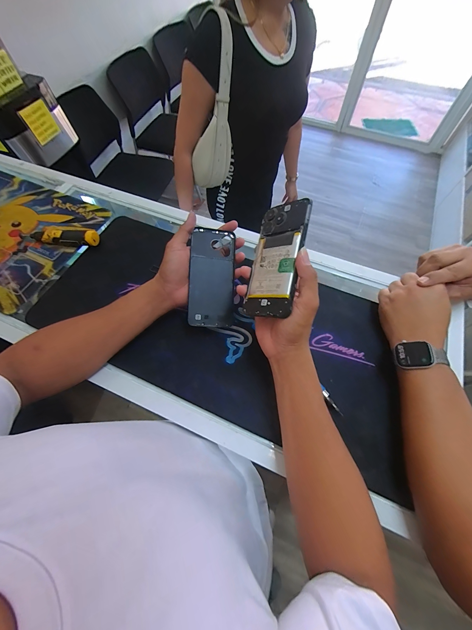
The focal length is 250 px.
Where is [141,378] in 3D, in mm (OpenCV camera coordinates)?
(-152, 102, 398)

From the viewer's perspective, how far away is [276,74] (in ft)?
2.16

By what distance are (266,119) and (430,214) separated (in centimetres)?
186.4

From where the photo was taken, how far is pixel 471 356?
92.6 cm

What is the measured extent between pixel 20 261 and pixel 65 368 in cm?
28.9

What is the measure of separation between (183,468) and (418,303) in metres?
0.39

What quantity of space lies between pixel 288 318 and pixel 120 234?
423mm

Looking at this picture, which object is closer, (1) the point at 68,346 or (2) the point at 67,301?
(1) the point at 68,346

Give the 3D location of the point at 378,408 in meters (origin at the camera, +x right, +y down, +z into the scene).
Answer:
(0.213, 0.140, 0.368)

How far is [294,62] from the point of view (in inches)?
25.72

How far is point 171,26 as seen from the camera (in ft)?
5.30

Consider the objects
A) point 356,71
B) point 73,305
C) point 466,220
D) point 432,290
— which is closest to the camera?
point 432,290

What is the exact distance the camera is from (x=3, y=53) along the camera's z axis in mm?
641

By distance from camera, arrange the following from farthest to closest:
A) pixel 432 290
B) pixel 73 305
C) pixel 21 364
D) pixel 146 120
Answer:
pixel 146 120
pixel 73 305
pixel 432 290
pixel 21 364

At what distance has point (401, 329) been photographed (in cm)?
38.0

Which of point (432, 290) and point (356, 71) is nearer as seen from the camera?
point (432, 290)

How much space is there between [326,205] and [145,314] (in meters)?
2.11

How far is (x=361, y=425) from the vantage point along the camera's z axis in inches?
14.20

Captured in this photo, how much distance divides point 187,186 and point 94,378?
74.6cm

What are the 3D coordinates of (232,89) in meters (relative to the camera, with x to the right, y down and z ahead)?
(-0.009, -0.580, 0.637)

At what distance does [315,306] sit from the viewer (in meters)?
0.29

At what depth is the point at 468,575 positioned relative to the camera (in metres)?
0.25
